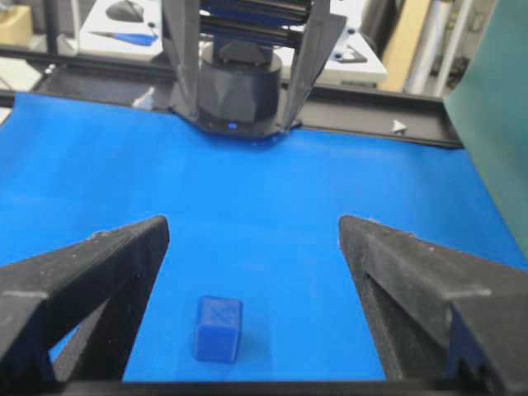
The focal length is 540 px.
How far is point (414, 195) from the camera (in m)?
0.716
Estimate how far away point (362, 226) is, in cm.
14.9
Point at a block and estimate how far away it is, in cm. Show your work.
Position in the image: (219, 327)
Edges: (214, 362), (221, 298)
Apparent span = sqrt((221 - 214)^2 + (362 - 298)^2) = 64 px
True span: about 5.5 cm
Depth = focal length * true span / apparent span = 540 * 5.5 / 64 = 46.4 cm
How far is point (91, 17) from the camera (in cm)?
116.2
